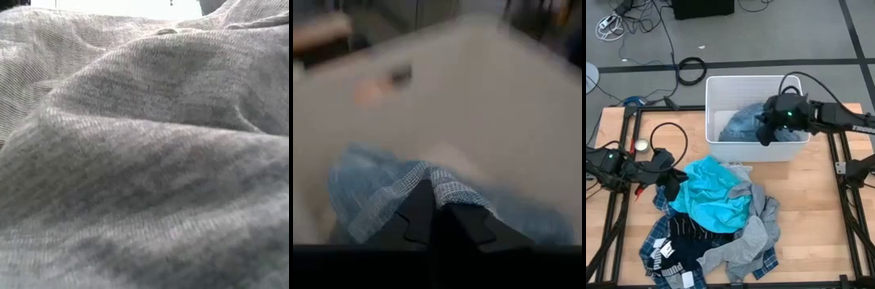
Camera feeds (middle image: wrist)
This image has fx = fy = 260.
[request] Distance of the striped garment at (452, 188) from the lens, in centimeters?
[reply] 9.3 centimeters
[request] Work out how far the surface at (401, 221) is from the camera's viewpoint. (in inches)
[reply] 2.7 inches
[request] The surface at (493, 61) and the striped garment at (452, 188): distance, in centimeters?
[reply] 28.2 centimeters
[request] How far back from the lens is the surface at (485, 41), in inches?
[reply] 13.1 inches
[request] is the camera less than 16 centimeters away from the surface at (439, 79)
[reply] no
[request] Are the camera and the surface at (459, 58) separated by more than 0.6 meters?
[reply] no
